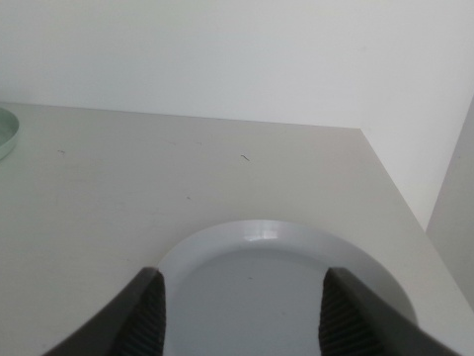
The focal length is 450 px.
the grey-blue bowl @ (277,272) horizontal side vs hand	Right
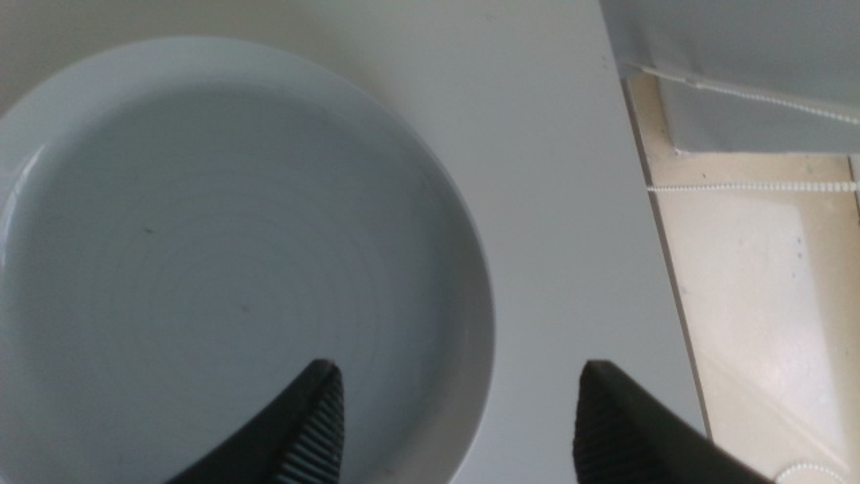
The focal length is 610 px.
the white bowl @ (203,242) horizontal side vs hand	Left
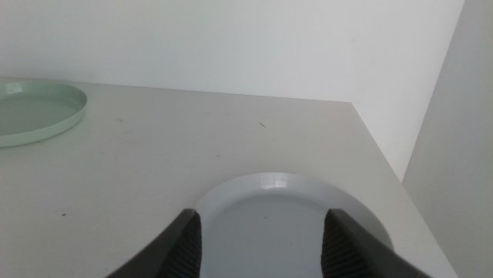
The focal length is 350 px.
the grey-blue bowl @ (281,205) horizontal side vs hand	Right
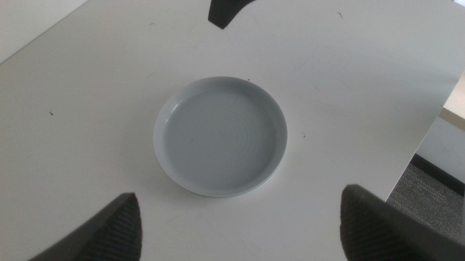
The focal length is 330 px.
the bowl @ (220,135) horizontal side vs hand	Left
